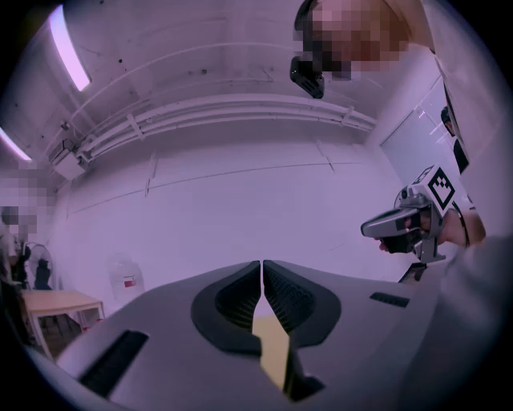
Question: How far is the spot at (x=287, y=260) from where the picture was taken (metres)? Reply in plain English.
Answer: Estimated at 1.05 metres.

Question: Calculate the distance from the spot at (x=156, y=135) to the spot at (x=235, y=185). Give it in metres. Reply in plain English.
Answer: Around 1.77 metres.

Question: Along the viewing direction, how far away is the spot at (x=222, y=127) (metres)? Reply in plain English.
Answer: The spot at (x=222, y=127) sits about 1.65 metres away.

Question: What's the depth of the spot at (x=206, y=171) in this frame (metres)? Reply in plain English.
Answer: Roughly 1.33 metres.

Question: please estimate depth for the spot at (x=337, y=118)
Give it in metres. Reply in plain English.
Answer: It's roughly 1.43 metres from the lens.

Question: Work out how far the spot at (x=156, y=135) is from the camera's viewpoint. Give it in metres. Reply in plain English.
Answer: The depth is 1.52 metres.

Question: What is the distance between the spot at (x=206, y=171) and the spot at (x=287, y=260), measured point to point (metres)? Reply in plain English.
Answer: Around 1.30 metres, point to point.

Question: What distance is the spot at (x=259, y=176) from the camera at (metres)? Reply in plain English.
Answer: 1.36 metres, roughly.

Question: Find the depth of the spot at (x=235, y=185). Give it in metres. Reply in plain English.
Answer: Estimated at 1.29 metres.

